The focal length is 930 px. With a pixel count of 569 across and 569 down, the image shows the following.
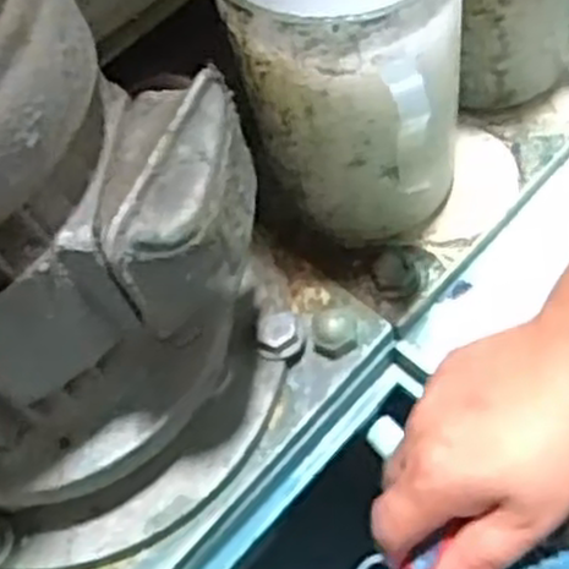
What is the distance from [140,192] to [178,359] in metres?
0.145

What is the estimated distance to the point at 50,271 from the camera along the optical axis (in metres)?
0.380

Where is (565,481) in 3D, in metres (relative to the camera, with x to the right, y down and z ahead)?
(0.118, 0.082, 0.391)

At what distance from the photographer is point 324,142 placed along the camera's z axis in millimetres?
480

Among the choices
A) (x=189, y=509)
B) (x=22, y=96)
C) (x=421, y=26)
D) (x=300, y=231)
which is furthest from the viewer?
(x=300, y=231)

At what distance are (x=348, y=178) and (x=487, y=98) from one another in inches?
5.69

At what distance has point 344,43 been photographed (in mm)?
414

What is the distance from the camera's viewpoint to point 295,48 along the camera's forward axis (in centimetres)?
42.2

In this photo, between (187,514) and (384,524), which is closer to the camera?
(384,524)

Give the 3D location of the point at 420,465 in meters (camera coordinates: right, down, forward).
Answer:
(0.060, 0.079, 0.417)

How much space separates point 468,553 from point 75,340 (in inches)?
7.63

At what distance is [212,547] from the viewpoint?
0.526 meters

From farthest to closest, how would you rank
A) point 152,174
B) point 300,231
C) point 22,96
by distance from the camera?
1. point 300,231
2. point 152,174
3. point 22,96

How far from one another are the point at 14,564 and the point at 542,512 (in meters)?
0.273

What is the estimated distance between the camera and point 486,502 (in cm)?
40.4

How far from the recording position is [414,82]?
41.8cm

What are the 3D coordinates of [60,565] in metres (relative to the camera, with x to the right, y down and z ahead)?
(-0.112, 0.142, 0.505)

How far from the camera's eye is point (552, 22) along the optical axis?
1.774 feet

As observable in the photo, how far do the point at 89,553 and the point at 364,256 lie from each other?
222 millimetres

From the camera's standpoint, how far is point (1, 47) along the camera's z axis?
0.308 m

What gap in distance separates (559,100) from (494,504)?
0.312 metres

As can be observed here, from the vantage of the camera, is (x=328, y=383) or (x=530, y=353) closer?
(x=530, y=353)

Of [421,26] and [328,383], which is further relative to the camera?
[328,383]
